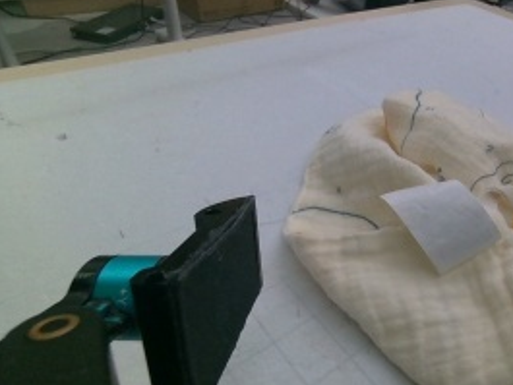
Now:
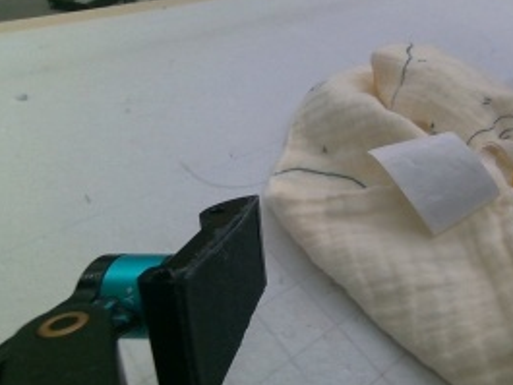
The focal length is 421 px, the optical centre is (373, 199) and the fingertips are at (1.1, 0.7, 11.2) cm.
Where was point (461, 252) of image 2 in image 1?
[466, 291]
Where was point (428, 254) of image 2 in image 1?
[435, 292]
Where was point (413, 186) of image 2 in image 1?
[421, 229]
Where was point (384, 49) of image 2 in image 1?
[395, 95]
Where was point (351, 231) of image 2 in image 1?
[364, 269]
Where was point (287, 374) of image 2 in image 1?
out of view
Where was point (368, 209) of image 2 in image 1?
[380, 249]
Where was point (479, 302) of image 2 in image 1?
[481, 338]
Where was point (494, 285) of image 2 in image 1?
[495, 322]
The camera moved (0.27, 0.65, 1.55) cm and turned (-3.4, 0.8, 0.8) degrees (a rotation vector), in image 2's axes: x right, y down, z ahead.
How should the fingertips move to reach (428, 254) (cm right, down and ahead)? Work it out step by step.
Same point in image 1: (435, 292)
Lens distortion: small
Without the rotation = (435, 292) rotated by (3.4, -0.8, -0.8) degrees = (429, 265)
Disparity in y = 265 - 254 = 11 px
Pixels from centre = 265 - 199 = 66 px
Depth = (focal length × move down - pixels from centre × move ahead) / disparity = (421 × 0.65 - 66 × 1.55) / 11 = (273.65 - 102.3) / 11 = 171.35 / 11 = 15.6 cm
Right of the camera = (x - centre x) × depth / focal length = (428 - 373) × 15.6 / 421 = 2.0 cm
Down from the camera = (y - centre y) × depth / focal length = (254 - 199) × 15.6 / 421 = 2.0 cm
Offset = (right, down, depth) - fingertips = (2.0, 2.0, 15.6) - (1.1, 0.7, 11.2) = (0.9, 1.3, 4.4) cm
Is that point where the fingertips would close? no
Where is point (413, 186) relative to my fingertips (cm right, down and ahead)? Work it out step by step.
Same point in image 1: (421, 229)
Lens distortion: small
Without the rotation = (421, 229) rotated by (3.4, -0.8, -0.8) degrees = (415, 203)
Disparity in y = 203 - 186 = 17 px
Pixels from centre = 203 - 199 = 4 px
Depth = (focal length × move down - pixels from centre × move ahead) / disparity = (421 × 0.65 - 4 × 1.55) / 17 = (273.65 - 6.2) / 17 = 267.45 / 17 = 15.7 cm
Right of the camera = (x - centre x) × depth / focal length = (413 - 373) × 15.7 / 421 = 1.5 cm
Down from the camera = (y - centre y) × depth / focal length = (186 - 199) × 15.7 / 421 = -0.5 cm
Offset = (right, down, depth) - fingertips = (1.5, -0.5, 15.7) - (1.1, 0.7, 11.2) = (0.4, -1.2, 4.5) cm
Is that point where the fingertips would close? no
